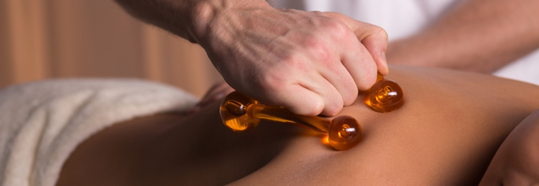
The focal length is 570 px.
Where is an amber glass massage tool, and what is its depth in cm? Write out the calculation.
Position in the image: (255, 112)
Opposite edges: (221, 106), (361, 134)
Span in pixels = √((361 - 221)² + (134 - 106)²) = 143 px
Real span ≈ 9.5 cm
Distance from the camera = focal length · real span / span in pixels = 570 · 9.5 / 143 = 37.9 cm
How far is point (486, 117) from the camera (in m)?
0.389
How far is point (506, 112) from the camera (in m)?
0.397
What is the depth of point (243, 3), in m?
0.423
